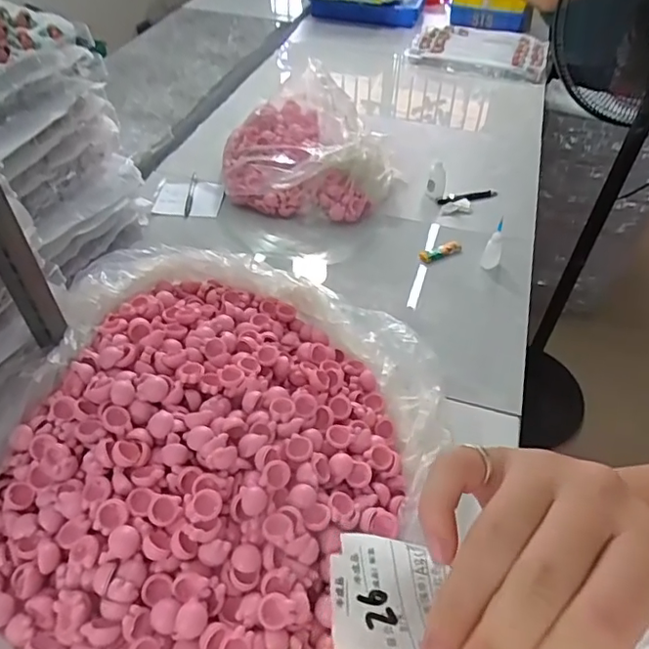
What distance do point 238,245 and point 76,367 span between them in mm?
472

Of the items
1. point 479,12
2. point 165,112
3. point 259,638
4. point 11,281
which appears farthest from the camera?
point 479,12

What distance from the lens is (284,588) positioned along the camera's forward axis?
1.692 ft

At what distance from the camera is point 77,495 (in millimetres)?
550

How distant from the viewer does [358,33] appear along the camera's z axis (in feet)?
5.306

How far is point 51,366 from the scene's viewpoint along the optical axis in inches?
25.16

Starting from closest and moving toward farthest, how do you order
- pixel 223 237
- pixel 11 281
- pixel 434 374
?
pixel 11 281 → pixel 434 374 → pixel 223 237

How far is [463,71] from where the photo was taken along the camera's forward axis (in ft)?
4.773

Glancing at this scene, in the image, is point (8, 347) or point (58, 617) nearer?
point (58, 617)

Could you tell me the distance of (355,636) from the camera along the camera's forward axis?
189mm

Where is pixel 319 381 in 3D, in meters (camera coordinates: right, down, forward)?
(-0.007, 0.070, 0.670)

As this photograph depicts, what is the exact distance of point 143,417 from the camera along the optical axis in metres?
0.604

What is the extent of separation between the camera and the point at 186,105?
1.290m

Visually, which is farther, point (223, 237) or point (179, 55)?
point (179, 55)

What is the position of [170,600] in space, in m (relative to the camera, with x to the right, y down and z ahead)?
(-0.140, 0.251, 0.494)

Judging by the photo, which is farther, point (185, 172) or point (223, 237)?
point (185, 172)

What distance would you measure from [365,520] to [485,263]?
0.547m

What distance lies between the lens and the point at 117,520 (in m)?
0.530

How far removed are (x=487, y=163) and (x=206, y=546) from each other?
1037 mm

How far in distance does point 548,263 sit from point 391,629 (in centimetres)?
172.8

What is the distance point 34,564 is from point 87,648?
102 millimetres

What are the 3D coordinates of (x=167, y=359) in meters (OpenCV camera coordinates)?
(-0.188, 0.042, 0.654)

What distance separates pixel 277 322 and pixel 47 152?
390 millimetres
